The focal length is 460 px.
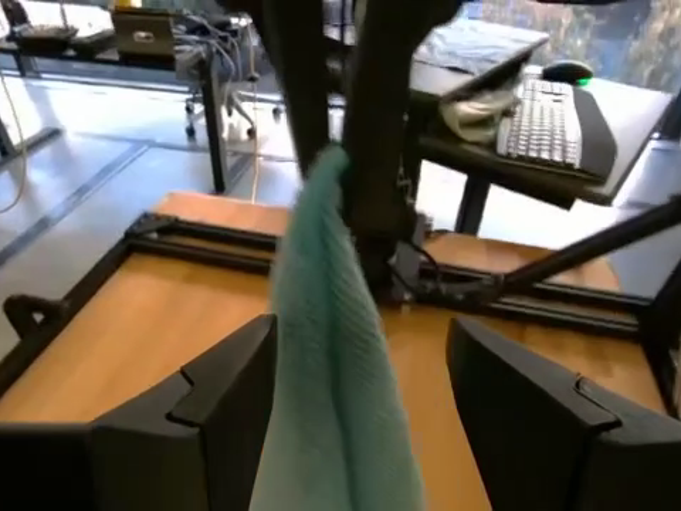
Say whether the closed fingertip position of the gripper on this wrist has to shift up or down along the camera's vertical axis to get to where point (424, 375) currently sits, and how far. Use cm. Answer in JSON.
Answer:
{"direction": "down", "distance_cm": 11.8}

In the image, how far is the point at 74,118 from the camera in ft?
9.941

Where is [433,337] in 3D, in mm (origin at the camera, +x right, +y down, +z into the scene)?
(115, 102, 576)

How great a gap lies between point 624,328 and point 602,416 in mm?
621

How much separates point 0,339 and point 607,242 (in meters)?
1.883

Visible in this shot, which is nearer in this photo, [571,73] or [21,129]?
[571,73]

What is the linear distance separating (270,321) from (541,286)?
0.607m

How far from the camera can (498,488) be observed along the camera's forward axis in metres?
0.082

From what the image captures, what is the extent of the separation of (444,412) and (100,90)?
148.09 inches

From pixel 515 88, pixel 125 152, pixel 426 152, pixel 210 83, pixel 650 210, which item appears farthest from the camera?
pixel 125 152

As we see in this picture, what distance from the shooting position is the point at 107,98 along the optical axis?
3293 millimetres

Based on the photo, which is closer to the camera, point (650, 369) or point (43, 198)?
point (650, 369)

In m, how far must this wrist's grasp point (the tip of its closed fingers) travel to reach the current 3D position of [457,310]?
0.528

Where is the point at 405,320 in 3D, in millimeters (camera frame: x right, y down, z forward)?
(83, 84, 598)

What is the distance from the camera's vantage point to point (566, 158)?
783mm

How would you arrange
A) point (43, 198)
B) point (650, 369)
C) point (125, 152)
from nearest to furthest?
point (650, 369) < point (43, 198) < point (125, 152)

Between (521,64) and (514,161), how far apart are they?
491mm

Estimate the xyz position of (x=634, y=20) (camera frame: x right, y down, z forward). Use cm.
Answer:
(170.7, -136.3, 271.1)

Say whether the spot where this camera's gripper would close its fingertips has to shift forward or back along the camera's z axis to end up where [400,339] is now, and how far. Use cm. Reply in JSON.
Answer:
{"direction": "forward", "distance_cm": 46.2}

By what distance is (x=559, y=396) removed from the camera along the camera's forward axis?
6.8cm

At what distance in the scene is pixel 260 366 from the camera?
0.084m

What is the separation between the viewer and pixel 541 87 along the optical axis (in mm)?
1063

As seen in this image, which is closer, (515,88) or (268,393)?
(268,393)

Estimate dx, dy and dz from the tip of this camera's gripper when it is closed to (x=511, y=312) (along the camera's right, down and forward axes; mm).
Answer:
(216, 55, 495)

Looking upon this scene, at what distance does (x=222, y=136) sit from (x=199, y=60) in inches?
16.26

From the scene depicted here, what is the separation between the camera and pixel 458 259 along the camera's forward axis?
2.280ft

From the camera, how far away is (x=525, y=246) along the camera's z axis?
2.377ft
